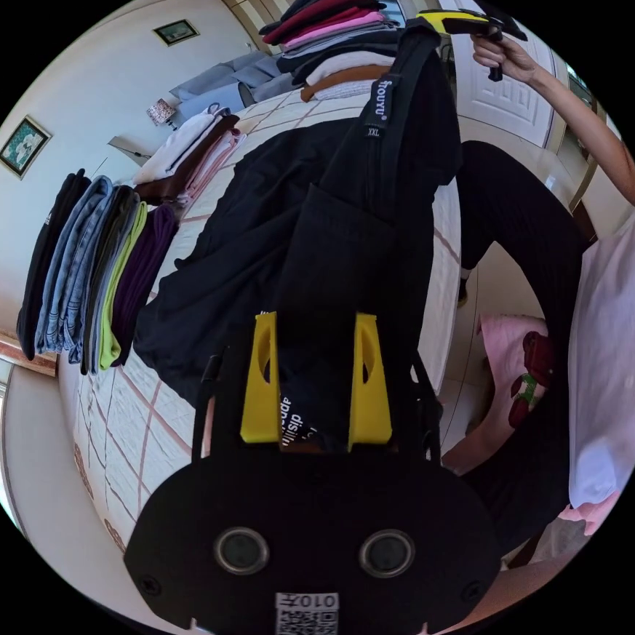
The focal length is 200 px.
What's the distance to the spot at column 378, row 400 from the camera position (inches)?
2.9 inches from the camera.
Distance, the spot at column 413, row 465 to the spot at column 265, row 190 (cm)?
roughly 40.7 centimeters
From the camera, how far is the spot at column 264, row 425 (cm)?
I'd estimate 6.3 centimeters.
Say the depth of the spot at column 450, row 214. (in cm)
Roughly 29.7 centimeters from the viewpoint.
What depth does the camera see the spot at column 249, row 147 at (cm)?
Its depth is about 49.3 centimeters.
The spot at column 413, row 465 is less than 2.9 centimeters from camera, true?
No.
